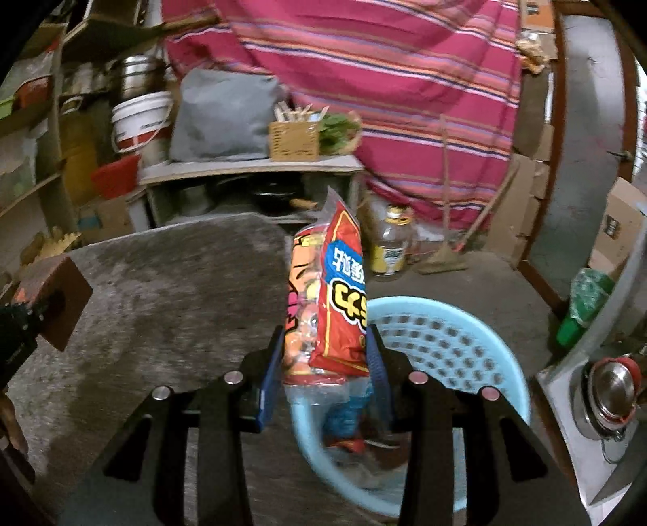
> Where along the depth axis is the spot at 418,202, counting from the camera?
About 1226 mm
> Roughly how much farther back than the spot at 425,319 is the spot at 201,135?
About 430 mm
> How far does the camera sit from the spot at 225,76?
About 622 mm
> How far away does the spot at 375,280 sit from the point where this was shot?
About 1142 mm
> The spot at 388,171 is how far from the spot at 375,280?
About 537 mm
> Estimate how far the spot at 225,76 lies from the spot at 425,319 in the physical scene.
About 919 mm
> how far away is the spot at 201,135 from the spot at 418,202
About 1076 mm
